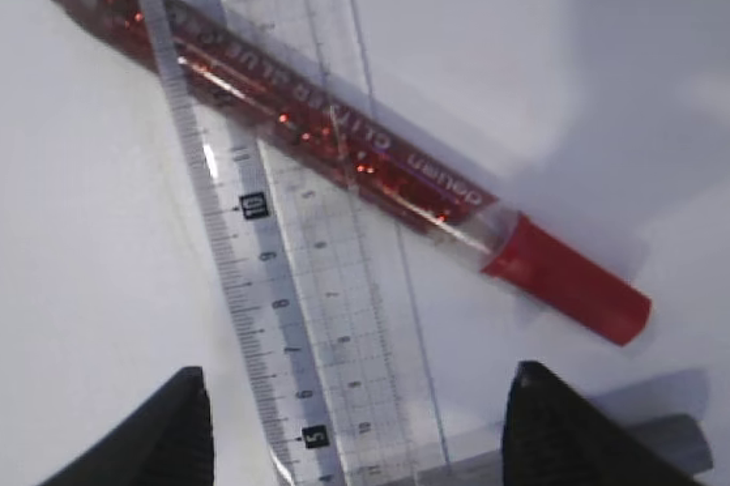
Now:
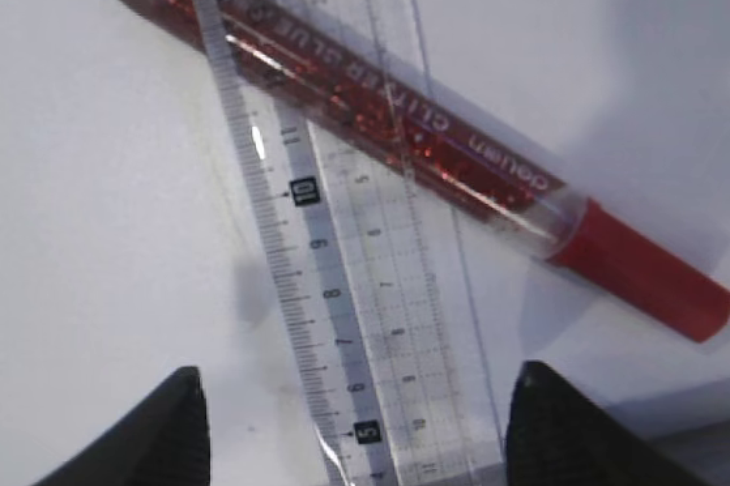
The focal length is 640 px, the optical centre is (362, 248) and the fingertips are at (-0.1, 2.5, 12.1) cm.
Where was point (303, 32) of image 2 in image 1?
[252, 55]
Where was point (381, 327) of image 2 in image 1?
[328, 336]
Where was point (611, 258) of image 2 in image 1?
[540, 267]
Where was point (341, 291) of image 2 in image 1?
[289, 302]
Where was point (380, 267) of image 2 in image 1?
[327, 278]
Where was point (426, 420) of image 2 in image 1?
[371, 423]
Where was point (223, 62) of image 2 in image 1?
[176, 82]
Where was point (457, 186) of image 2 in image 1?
[398, 201]
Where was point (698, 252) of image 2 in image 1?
[620, 263]
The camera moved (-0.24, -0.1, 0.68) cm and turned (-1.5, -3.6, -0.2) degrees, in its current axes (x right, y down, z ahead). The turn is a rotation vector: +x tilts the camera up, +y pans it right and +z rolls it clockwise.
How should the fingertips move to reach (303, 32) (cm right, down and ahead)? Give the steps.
In image 1: (252, 55)
Lens distortion: small
Corrected for the turn = (252, 55) rotated by (1.5, 3.6, 0.2) degrees = (293, 38)
Parallax in x = 293 - 303 = -10 px
Pixels from centre = 293 - 362 = -69 px
Depth = (focal length * move right - pixels from centre * move ahead) / parallax = (640 * (-0.24) - (-69) * 0.68) / (-10) = (-153.6 - (-46.92)) / (-10) = -106.68 / (-10) = 10.7 cm
Right of the camera = (x - centre x) * depth / focal length = (303 - 362) * 10.7 / 640 = -1.0 cm
Down from the camera = (y - centre y) * depth / focal length = (32 - 248) * 10.7 / 640 = -3.6 cm
Offset = (right, down, depth) - fingertips = (-1.0, -3.6, 10.7) - (-0.1, 2.5, 12.1) = (-0.9, -6.1, -1.4) cm
Would closing now pinch that exact spot? no
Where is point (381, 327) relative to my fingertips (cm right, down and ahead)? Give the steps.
In image 1: (328, 336)
Lens distortion: small
Corrected for the turn = (328, 336) rotated by (1.5, 3.6, 0.2) degrees = (368, 319)
Parallax in x = 368 - 381 = -13 px
Pixels from centre = 368 - 362 = 6 px
Depth = (focal length * move right - pixels from centre * move ahead) / parallax = (640 * (-0.24) - 6 * 0.68) / (-13) = (-153.6 - 4.08) / (-13) = -157.68 / (-13) = 12.1 cm
Right of the camera = (x - centre x) * depth / focal length = (381 - 362) * 12.1 / 640 = 0.4 cm
Down from the camera = (y - centre y) * depth / focal length = (327 - 248) * 12.1 / 640 = 1.5 cm
Offset = (right, down, depth) - fingertips = (0.4, 1.5, 12.1) - (-0.1, 2.5, 12.1) = (0.5, -1.0, 0.0) cm
Would closing now pinch that exact spot? yes
